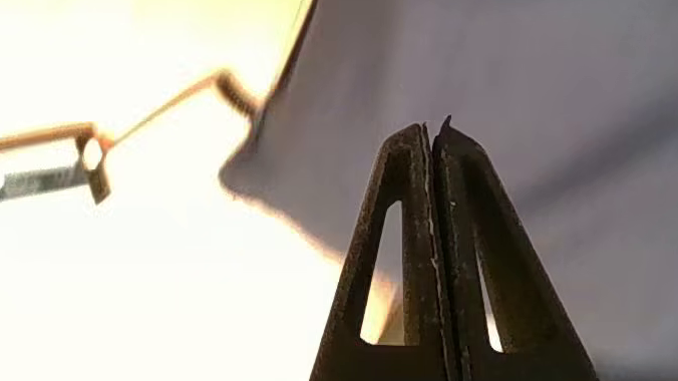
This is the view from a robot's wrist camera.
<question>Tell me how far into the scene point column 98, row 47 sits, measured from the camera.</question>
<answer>approximately 102.7 centimeters</answer>
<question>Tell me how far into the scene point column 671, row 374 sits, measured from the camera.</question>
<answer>approximately 37.1 centimeters</answer>
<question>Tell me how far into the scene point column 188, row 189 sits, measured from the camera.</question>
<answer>approximately 108.0 centimeters</answer>
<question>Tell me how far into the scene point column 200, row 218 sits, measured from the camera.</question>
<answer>approximately 109.0 centimeters</answer>
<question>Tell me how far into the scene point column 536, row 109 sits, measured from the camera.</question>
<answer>approximately 29.4 centimeters</answer>
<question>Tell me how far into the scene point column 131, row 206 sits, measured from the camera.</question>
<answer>approximately 109.7 centimeters</answer>
